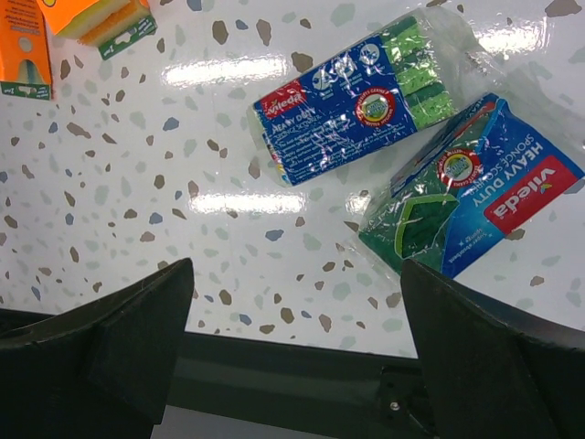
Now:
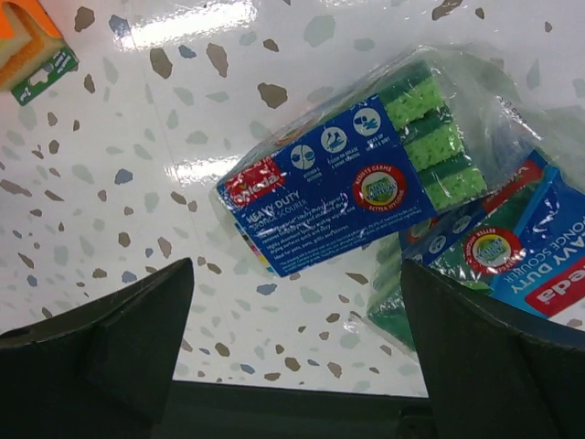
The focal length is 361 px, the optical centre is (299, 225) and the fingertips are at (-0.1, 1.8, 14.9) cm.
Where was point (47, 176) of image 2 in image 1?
[108, 120]
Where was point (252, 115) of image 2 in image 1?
[284, 77]
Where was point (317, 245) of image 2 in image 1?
[324, 155]
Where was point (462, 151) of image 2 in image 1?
[436, 80]
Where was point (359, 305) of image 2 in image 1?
[353, 255]
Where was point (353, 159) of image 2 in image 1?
[357, 83]
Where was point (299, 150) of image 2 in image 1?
[319, 74]
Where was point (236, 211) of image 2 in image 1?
[265, 122]
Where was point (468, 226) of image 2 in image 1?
[441, 149]
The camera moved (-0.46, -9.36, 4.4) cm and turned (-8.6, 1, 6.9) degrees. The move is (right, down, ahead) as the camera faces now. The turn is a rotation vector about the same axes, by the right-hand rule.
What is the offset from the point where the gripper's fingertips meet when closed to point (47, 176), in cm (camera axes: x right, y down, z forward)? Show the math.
In image 1: (108, 120)
Lens distortion: small
Corrected for the turn = (108, 120) rotated by (8.6, -1, -6.9) degrees = (74, 83)
Shift in y = 83 - 176 = -93 px
Pixels from centre = 83 - 225 = -142 px
Depth = (focal length * move down - pixels from centre * move ahead) / shift = (361 * (-9.36) - (-142) * 4.4) / (-93) = (-3378.96 - (-624.8)) / (-93) = -2754.16 / (-93) = 29.6 cm
Right of the camera: about -21.0 cm
Down from the camera: about -4.1 cm
Offset = (right, down, depth) - fingertips = (-21.0, -4.1, 29.6) - (-0.1, 1.8, 14.9) = (-20.9, -5.9, 14.7) cm
Would closing now pinch that exact spot? no
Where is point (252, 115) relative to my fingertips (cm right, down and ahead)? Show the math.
In image 1: (284, 77)
Lens distortion: small
Corrected for the turn = (284, 77) rotated by (8.6, -1, -6.9) degrees = (254, 12)
Shift in y = 12 - 115 = -103 px
Pixels from centre = 12 - 225 = -213 px
Depth = (focal length * move down - pixels from centre * move ahead) / shift = (361 * (-9.36) - (-213) * 4.4) / (-103) = (-3378.96 - (-937.2)) / (-103) = -2441.76 / (-103) = 23.7 cm
Right of the camera = (x - centre x) * depth / focal length = (252 - 299) * 23.7 / 361 = -3.1 cm
Down from the camera = (y - centre y) * depth / focal length = (115 - 225) * 23.7 / 361 = -7.2 cm
Offset = (right, down, depth) - fingertips = (-3.1, -7.2, 23.7) - (-0.1, 1.8, 14.9) = (-3.0, -9.0, 8.8) cm
Would closing now pinch that exact spot? no
